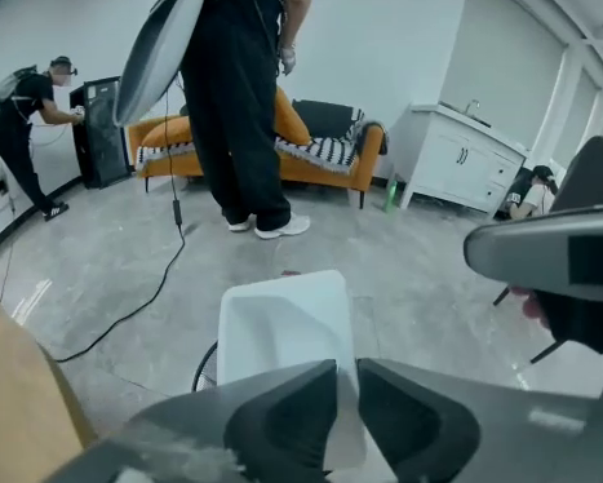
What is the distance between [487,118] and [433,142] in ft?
3.350

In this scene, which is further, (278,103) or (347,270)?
(278,103)

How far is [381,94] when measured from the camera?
1.287 m

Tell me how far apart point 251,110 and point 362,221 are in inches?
32.09

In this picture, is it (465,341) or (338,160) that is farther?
(338,160)

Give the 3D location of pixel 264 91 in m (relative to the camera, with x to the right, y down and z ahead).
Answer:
(-0.138, -0.488, 0.572)

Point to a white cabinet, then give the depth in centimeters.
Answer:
[460, 163], 106.9 centimeters

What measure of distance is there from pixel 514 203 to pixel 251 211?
173.1 cm

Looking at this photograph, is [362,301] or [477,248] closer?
[477,248]

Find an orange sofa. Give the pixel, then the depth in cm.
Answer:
(364, 158), 103.1 cm

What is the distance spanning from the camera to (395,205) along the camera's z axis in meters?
1.378

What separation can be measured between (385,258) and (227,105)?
2.812 feet

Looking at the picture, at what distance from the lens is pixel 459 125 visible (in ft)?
3.070

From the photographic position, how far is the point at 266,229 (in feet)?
2.943

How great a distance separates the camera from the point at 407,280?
72.8 centimetres

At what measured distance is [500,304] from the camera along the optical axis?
23.53 inches

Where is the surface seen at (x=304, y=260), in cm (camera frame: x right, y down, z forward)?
(1.0, 7.8, 81.2)

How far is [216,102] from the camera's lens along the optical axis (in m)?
0.567

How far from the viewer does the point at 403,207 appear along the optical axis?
134.6 centimetres
